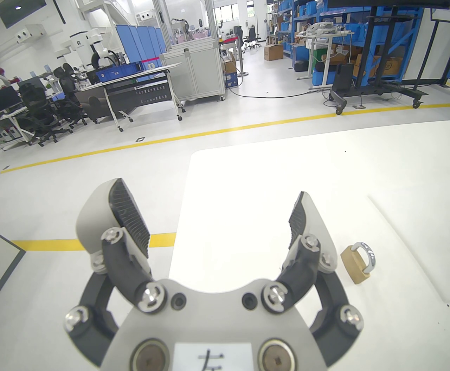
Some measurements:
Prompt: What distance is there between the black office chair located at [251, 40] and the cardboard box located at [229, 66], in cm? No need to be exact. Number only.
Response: 376

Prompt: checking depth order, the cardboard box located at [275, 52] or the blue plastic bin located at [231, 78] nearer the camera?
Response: blue plastic bin

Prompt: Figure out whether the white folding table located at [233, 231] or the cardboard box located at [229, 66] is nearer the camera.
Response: white folding table

